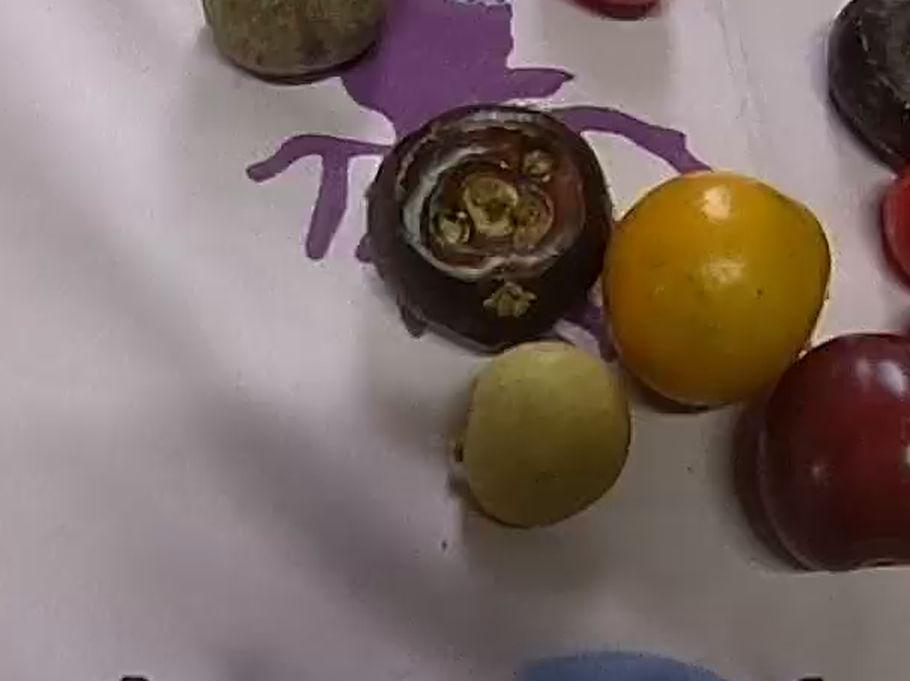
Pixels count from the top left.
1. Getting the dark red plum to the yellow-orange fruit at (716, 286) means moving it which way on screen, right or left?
Left.
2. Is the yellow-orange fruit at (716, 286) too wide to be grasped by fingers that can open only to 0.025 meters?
Yes.
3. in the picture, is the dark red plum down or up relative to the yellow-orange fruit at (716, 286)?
Down.
